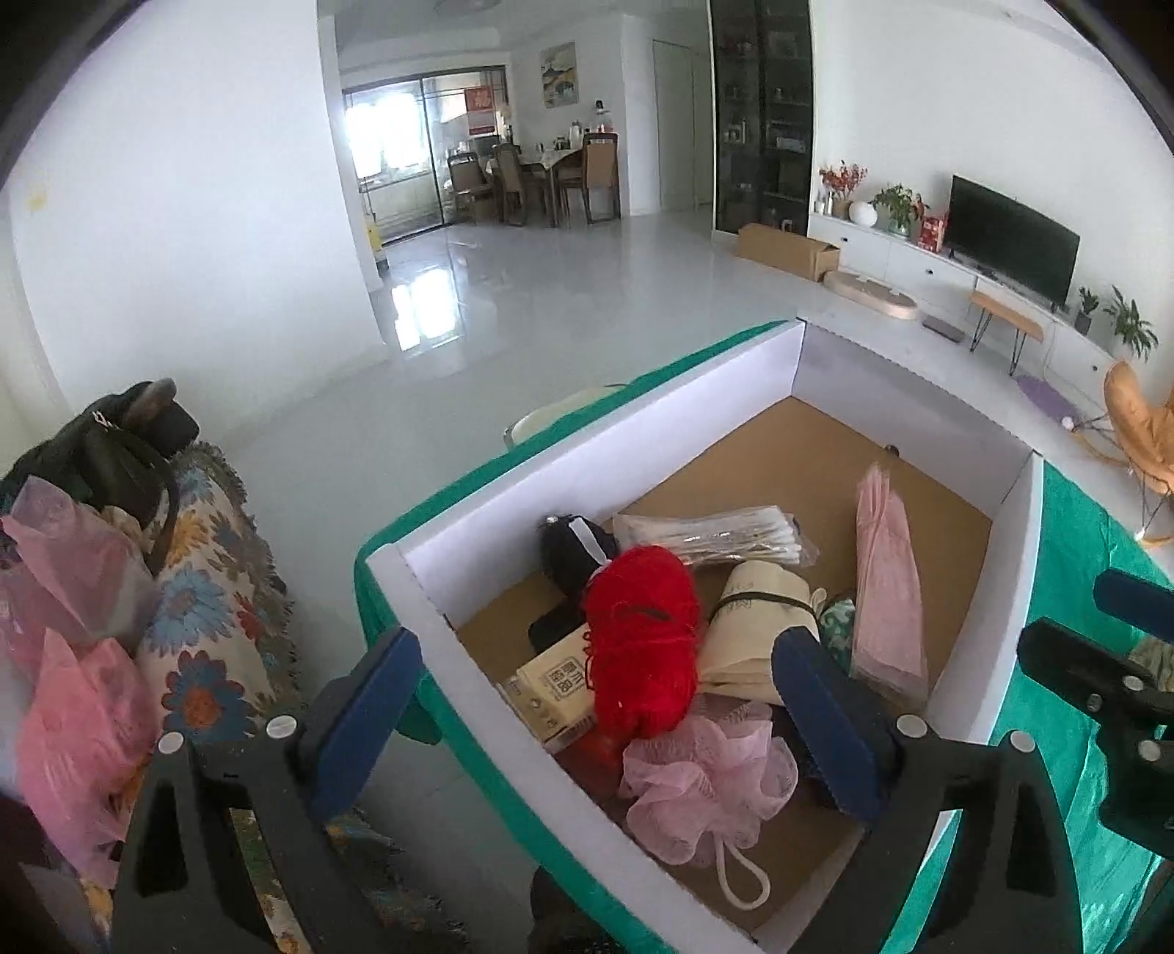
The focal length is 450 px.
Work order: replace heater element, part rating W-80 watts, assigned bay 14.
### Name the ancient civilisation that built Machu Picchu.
The Inca

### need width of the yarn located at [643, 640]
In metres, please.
0.060

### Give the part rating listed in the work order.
W-80 watts

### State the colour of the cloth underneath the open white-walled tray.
Green

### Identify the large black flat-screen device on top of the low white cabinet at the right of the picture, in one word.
Television

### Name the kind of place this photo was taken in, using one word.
Home

